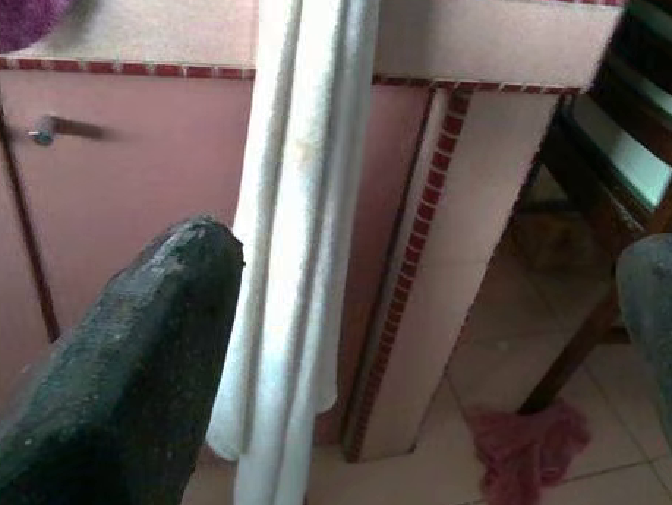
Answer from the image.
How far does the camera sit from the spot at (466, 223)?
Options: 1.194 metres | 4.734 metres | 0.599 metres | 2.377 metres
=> 0.599 metres
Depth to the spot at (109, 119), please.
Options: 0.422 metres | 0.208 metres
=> 0.422 metres
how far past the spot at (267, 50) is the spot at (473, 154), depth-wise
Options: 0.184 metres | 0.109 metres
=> 0.184 metres
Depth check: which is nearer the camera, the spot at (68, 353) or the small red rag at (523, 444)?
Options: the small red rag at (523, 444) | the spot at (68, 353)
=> the spot at (68, 353)
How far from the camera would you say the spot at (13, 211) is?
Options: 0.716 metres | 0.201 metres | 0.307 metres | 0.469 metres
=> 0.469 metres
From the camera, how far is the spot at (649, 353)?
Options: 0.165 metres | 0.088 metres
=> 0.088 metres
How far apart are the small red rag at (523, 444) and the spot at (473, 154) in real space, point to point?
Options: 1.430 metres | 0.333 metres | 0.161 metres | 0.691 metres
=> 0.691 metres
